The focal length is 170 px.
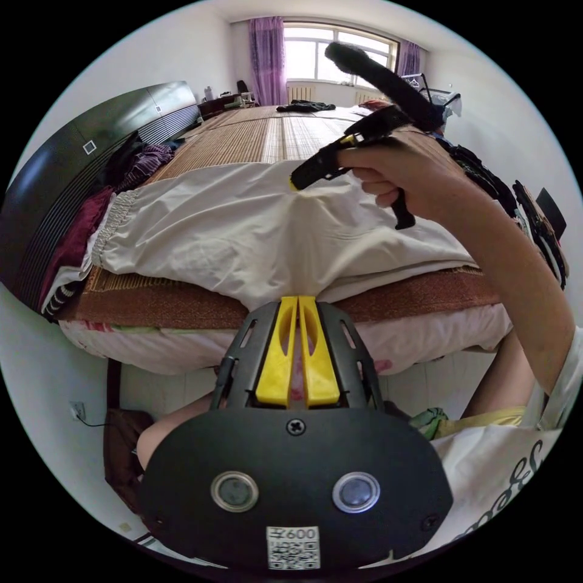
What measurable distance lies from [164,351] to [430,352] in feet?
2.127

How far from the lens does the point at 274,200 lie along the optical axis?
1.240 ft

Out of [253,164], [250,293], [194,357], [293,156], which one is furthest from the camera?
[293,156]

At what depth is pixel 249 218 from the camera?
348 millimetres

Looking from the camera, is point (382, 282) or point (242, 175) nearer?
point (382, 282)

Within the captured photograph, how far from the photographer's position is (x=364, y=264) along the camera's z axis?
11.34 inches

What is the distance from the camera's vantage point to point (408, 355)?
0.333m

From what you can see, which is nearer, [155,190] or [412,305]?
[412,305]

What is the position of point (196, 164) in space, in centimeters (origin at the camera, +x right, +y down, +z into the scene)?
(-46.2, -62.3, 58.4)

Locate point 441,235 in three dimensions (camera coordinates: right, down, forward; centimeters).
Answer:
(40.1, -16.7, 34.7)

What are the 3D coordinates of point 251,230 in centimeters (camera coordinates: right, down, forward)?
(-8.9, -13.6, 33.2)

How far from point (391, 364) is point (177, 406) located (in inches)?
52.97

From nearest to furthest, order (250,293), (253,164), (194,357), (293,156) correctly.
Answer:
(250,293)
(194,357)
(253,164)
(293,156)

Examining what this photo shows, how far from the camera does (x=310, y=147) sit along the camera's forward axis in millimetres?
604

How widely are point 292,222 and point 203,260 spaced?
0.637 feet

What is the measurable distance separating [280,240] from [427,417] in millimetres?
832

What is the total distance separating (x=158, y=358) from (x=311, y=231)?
0.477m

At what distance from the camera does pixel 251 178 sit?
0.410 meters

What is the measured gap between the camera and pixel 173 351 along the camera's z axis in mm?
318

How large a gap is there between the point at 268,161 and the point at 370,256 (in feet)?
1.888

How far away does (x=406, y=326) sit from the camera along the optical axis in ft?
0.972

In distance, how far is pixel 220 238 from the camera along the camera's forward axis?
0.315 m
